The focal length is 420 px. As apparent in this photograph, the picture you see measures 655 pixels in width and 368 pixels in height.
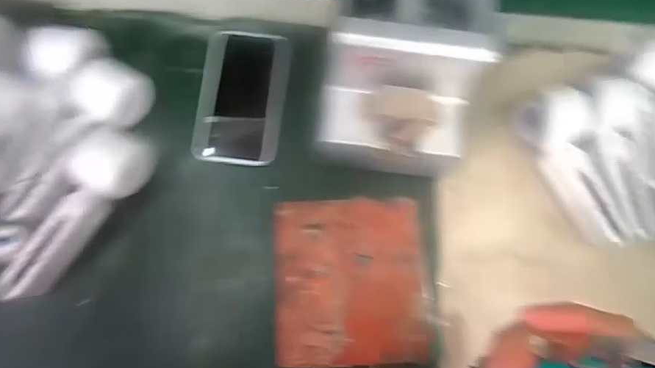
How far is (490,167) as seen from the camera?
45.7 cm

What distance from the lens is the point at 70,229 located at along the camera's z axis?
371 millimetres

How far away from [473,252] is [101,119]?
0.392m

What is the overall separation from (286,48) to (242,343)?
0.306m

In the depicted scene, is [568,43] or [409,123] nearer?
[409,123]

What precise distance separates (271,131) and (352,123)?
113mm

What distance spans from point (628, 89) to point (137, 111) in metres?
0.491

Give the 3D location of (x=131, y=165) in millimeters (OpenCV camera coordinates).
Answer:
(-185, -17, 400)

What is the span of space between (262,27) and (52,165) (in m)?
0.249

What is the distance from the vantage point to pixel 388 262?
38.5 centimetres

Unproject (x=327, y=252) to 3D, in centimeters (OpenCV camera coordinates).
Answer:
(0.0, 6.2, 38.3)

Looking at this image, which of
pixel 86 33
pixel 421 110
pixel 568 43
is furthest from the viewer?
pixel 568 43

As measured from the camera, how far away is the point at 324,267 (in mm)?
380

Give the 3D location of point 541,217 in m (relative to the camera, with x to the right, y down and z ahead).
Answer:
(0.224, 0.035, 0.444)

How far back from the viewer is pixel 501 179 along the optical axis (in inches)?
17.92

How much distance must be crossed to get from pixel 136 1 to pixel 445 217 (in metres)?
0.425

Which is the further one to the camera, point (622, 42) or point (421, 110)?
point (622, 42)

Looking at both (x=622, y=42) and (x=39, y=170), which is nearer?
(x=39, y=170)

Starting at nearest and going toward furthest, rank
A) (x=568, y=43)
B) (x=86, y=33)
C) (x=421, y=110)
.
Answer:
(x=421, y=110)
(x=86, y=33)
(x=568, y=43)

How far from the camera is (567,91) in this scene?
0.415 metres

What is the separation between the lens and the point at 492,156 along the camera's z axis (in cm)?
45.7

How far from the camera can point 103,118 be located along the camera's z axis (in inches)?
15.41

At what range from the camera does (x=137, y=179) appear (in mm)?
403
